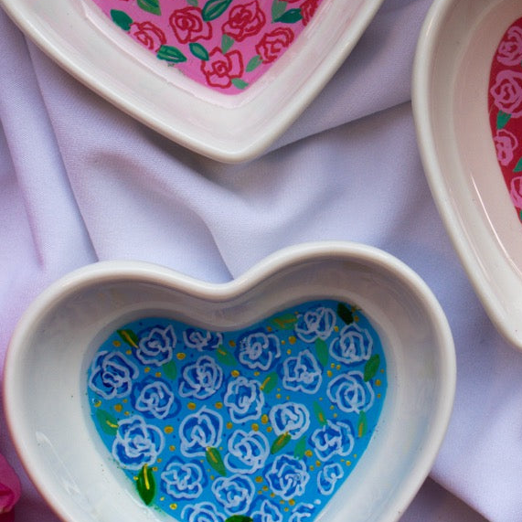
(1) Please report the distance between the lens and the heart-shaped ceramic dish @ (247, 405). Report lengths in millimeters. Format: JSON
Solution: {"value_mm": 304}
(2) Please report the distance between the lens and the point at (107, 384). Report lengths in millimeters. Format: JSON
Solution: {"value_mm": 301}
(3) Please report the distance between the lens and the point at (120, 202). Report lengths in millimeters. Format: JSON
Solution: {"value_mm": 303}
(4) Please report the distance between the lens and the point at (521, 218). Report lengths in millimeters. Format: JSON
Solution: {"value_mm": 308}
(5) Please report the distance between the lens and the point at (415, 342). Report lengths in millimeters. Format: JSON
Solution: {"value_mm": 301}
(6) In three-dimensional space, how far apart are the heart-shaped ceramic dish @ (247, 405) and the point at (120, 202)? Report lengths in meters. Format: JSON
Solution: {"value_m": 0.045}
